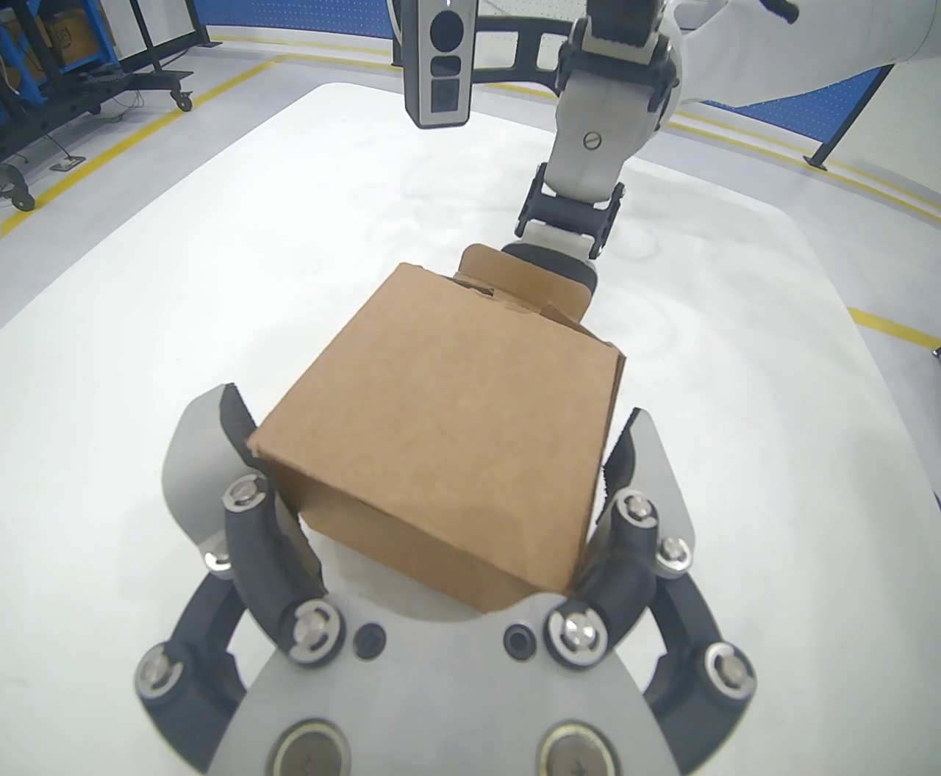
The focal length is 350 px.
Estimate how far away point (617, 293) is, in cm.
26.3
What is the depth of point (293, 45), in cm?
239.4
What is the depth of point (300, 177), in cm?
29.0
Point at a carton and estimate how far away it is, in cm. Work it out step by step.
Pixel: (450, 413)
Opposite edges: (319, 355), (595, 489)
Apparent size = sqrt((595 - 319)**2 + (489 - 355)**2) = 307 px
True size ~ 8.1 cm
Depth = focal length * true size / apparent size = 350 * 8.1 / 307 = 9.2 cm
